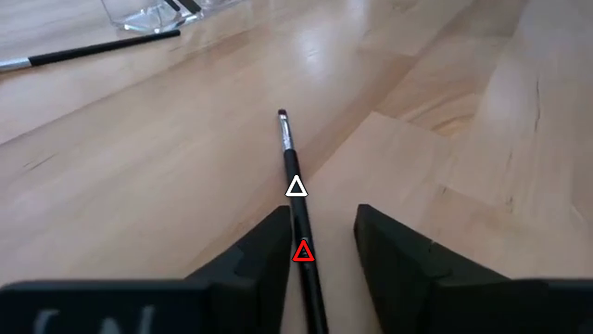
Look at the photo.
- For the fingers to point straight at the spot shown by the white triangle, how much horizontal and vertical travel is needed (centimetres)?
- 1.1 cm left and 0.8 cm up
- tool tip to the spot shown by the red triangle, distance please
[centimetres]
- 1.4 cm
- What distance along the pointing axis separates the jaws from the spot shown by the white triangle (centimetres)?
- 1.5 cm
